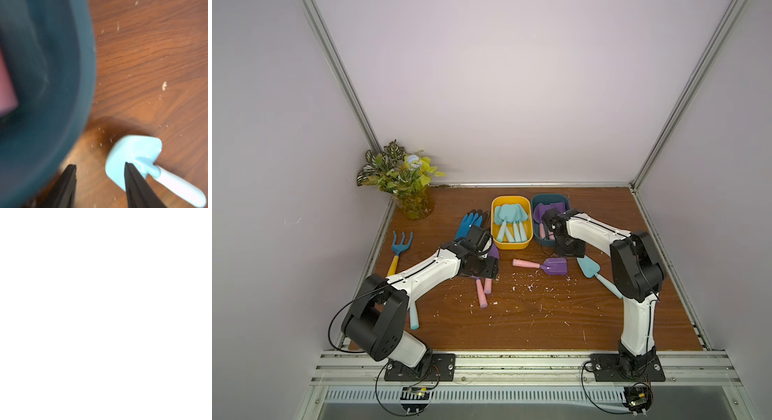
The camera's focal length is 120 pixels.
The segment joining the loose blue shovel @ <132, 154> and the spot at <96, 95> has a length of 2.7 in.
The camera sees the spot at <116, 52> at a depth of 4.9 in.
From where the picture was taken, the loose blue shovel @ <132, 154> is about 4.9 in away.
The direct distance between the spot at <122, 66> and the spot at <194, 166> works out to 9.6 in.
The real-world distance between the spot at <156, 115> and the spot at <143, 138> is approximately 2.1 in.
Along the optical axis, the spot at <156, 115> is offset behind the spot at <96, 95> by 1.8 in.
The scene depth at the spot at <143, 138> is 5.1 in.
The range from the camera to the spot at <194, 166> is 9.4 in.
